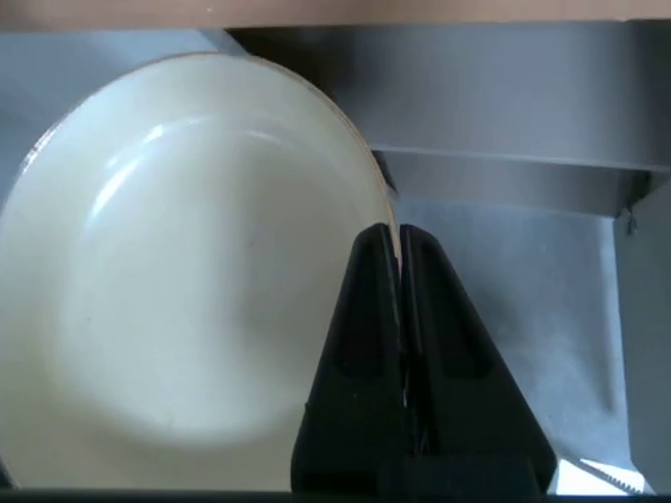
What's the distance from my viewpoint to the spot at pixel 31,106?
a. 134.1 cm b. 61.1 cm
b.
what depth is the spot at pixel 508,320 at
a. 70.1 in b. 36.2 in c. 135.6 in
b.
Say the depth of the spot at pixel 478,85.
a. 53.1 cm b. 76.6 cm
a.
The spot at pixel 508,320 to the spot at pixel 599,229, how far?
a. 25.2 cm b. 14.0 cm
a.
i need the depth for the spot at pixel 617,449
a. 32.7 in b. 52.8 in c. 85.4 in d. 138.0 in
a.
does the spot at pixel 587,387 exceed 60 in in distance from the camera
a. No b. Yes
a.
